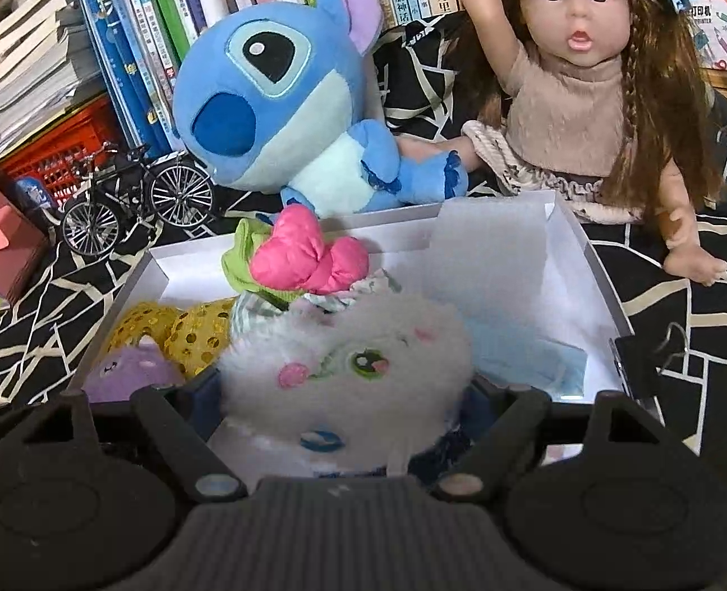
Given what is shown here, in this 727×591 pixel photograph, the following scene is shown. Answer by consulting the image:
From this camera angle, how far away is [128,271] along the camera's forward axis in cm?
34.1

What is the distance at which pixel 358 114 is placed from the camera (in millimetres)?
259

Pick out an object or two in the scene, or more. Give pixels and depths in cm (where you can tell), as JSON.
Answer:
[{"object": "white plush", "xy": [346, 362]}, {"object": "box", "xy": [593, 272], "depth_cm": 19.9}]

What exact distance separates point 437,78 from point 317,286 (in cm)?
20.6

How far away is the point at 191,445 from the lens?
7.4cm

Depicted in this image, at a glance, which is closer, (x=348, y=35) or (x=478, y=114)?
(x=348, y=35)

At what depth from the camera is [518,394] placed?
104mm

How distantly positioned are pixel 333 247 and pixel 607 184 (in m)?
0.186

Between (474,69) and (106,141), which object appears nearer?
(474,69)

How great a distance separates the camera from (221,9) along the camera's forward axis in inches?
10.57

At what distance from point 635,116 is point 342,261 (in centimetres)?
20.4

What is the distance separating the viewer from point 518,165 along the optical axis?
27.2 cm

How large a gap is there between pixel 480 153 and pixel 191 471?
280 mm

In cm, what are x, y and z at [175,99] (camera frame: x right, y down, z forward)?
(-12.9, -13.4, 24.4)

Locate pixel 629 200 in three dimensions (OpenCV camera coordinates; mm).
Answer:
(176, -59, 230)

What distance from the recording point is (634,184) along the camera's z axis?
0.223 metres

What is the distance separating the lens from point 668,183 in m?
0.205

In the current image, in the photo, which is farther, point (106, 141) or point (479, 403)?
point (106, 141)
